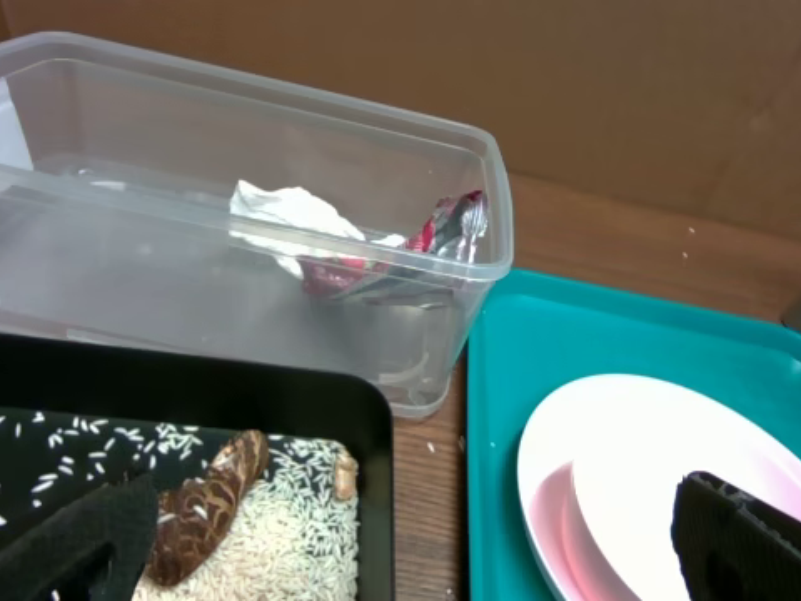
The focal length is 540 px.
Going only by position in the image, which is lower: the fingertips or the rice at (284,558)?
The rice at (284,558) is lower in the image.

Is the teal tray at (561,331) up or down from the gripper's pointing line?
Shift down.

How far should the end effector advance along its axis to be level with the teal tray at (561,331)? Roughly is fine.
About 11 in along the axis.

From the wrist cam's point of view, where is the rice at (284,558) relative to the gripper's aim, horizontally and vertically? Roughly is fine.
2 in to the left and 5 in down.

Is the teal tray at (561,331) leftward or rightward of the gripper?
I'd say right.

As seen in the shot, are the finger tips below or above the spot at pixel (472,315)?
The finger tips appear below the spot at pixel (472,315) in the shot.

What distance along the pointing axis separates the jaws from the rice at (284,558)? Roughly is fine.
3 in ahead.

